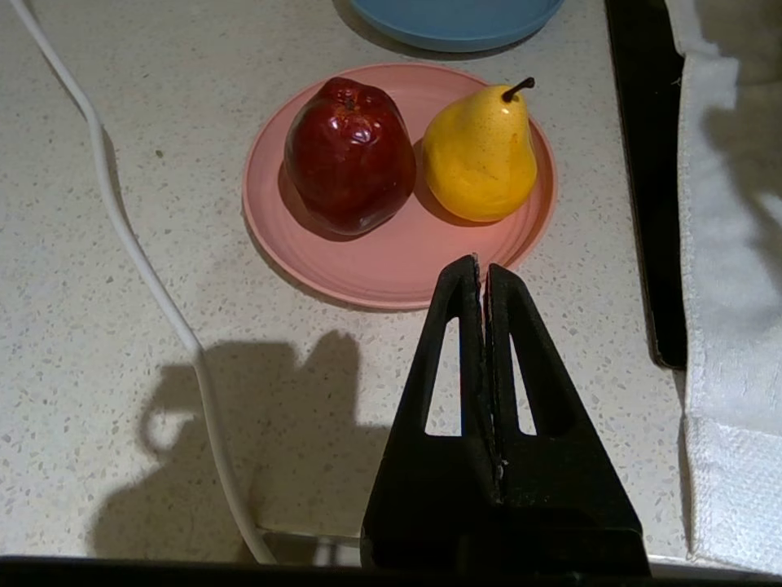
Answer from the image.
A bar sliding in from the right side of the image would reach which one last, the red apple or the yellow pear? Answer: the red apple
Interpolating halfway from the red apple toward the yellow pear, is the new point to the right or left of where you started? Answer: right
